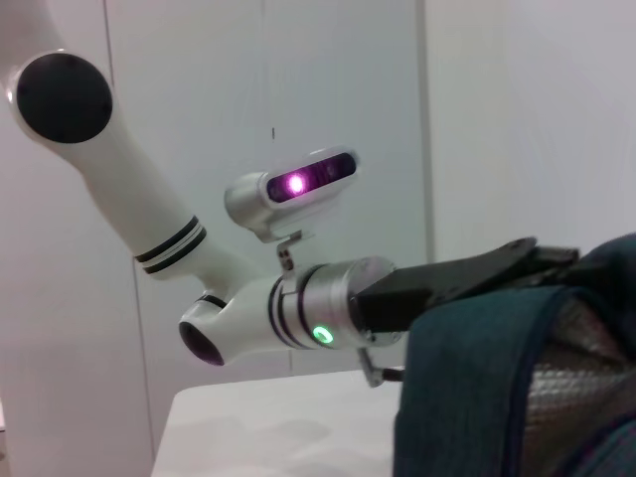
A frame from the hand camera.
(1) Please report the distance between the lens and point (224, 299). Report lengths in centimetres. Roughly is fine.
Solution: 47 cm.
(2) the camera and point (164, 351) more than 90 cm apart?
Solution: Yes.
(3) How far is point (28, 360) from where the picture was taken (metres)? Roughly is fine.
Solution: 1.22 m.
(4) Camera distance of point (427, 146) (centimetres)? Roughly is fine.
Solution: 124 cm.
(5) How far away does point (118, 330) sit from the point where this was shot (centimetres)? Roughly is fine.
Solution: 122 cm.
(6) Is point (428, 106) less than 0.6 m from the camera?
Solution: No.
